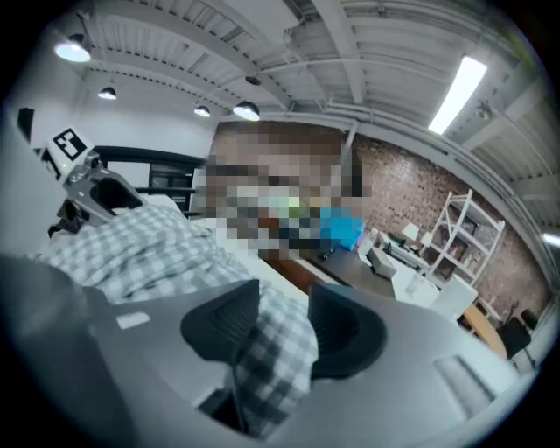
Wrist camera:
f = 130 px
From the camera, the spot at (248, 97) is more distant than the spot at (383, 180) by 4 feet.
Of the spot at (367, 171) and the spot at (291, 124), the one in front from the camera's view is the spot at (367, 171).
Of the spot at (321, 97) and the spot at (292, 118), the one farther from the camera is the spot at (292, 118).
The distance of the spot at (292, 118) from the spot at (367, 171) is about 7 feet.
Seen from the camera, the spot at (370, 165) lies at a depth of 7 feet.
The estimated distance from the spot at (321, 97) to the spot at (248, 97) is 8 feet.
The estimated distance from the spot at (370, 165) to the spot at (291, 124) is 7 feet.
